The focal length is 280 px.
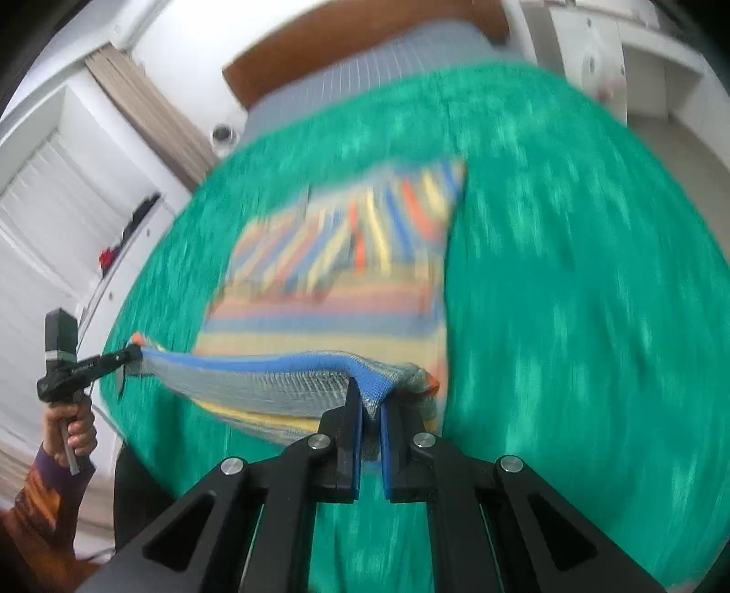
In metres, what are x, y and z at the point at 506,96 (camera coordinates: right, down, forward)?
(0.290, -0.455, 0.406)

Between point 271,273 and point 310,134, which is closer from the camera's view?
point 271,273

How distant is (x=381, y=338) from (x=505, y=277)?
0.123 metres

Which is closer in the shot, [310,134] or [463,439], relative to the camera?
[463,439]

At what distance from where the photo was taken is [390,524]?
0.544ft

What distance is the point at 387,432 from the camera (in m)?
0.081

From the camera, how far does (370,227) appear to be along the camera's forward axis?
32.8 cm

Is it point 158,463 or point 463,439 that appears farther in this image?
point 158,463

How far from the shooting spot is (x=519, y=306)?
208mm

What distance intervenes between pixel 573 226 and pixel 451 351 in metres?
0.182

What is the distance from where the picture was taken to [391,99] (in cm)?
64.2

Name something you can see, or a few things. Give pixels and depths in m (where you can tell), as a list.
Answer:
- hem [256,370]
- green bedspread [570,297]: 0.189 m
- beige curtain [151,119]
- garment [342,255]: 0.324 m

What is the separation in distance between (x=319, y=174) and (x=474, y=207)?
0.337m

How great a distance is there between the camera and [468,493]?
2.09 inches

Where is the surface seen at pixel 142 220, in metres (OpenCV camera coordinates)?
(-1.870, -0.759, 1.663)

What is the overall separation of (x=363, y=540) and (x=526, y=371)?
0.596ft

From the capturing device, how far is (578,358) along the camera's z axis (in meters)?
0.163

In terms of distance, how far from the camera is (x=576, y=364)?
162 mm
